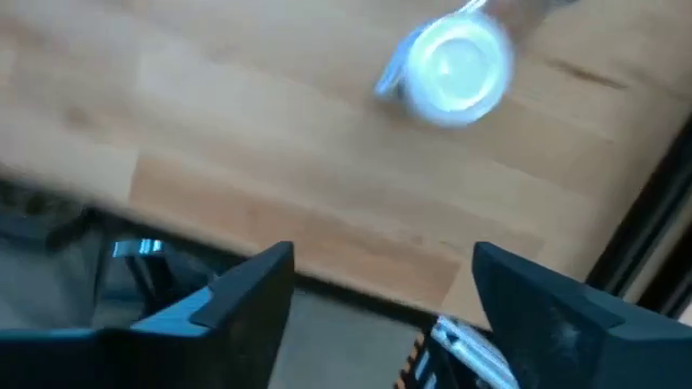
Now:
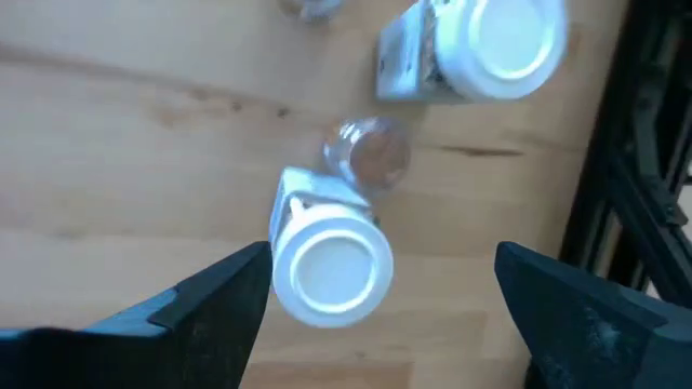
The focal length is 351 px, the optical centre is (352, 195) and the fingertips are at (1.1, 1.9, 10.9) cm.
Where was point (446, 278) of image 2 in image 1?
[515, 194]
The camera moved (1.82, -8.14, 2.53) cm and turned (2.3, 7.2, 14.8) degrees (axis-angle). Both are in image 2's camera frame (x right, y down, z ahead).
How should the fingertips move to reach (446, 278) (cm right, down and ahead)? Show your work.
Match in image 1: (515, 194)
Lens distortion: small
With the camera's turn undone = (515, 194) rotated by (-2.3, -7.2, -14.8) degrees = (461, 174)
Shift in y = 174 - 278 = -104 px
Pixels from centre = 174 - 195 = -21 px
Depth = (focal length * move down - pixels from centre * move ahead) / shift = (351 * (-8.14) - (-21) * 2.53) / (-104) = (-2857.14 - (-53.13)) / (-104) = -2804.01 / (-104) = 27.0 cm
Right of the camera = (x - centre x) * depth / focal length = (446 - 352) * 27.0 / 351 = 7.2 cm
Down from the camera = (y - centre y) * depth / focal length = (278 - 195) * 27.0 / 351 = 6.4 cm
From the fingertips = (right, down, depth) - fingertips = (7.2, 6.4, 27.0) - (1.1, 1.9, 10.9) = (6.1, 4.5, 16.1) cm
Would the fingertips close on that exact spot? no
